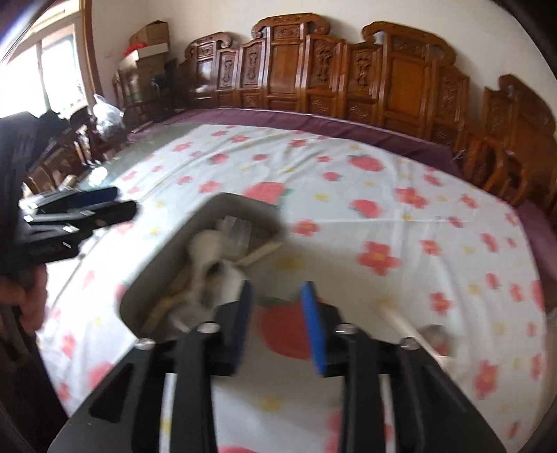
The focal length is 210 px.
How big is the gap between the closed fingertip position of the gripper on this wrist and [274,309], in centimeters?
10.5

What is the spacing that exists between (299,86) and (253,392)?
4.388 feet

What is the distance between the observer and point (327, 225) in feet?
1.006

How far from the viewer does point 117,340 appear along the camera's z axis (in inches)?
7.49

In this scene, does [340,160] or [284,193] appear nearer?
[284,193]

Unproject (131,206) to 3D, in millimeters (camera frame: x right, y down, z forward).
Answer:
(-118, -24, 143)

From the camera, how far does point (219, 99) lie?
1314 millimetres

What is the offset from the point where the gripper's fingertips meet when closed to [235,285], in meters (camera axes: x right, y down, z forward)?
(-0.045, 0.017, 0.094)

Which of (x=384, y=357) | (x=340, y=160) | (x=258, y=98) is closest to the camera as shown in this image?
(x=384, y=357)

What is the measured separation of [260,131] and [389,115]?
29.87 inches

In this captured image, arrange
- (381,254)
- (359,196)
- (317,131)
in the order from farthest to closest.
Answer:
(317,131) → (359,196) → (381,254)

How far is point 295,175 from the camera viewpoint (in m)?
0.403

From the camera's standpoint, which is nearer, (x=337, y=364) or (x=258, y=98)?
(x=337, y=364)

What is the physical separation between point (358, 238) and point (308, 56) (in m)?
1.191

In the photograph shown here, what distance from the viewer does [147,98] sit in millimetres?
1273

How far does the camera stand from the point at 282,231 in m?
0.277

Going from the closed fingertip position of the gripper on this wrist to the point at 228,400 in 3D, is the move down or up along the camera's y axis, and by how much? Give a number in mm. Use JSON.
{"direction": "down", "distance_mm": 121}

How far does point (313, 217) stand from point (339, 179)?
123mm

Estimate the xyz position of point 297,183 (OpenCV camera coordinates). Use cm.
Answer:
(3.6, -9.4, 38.3)

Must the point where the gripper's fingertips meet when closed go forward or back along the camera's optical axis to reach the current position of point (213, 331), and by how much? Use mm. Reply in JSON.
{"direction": "back", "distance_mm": 55}

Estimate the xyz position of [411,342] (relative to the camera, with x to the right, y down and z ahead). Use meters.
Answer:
(0.051, 0.041, 0.063)

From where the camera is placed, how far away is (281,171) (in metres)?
0.417

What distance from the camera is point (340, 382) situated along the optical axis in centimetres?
16.4

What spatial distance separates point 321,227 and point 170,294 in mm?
226

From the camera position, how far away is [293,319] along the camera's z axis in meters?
0.216

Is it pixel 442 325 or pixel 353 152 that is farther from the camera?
pixel 353 152

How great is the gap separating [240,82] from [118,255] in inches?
54.90
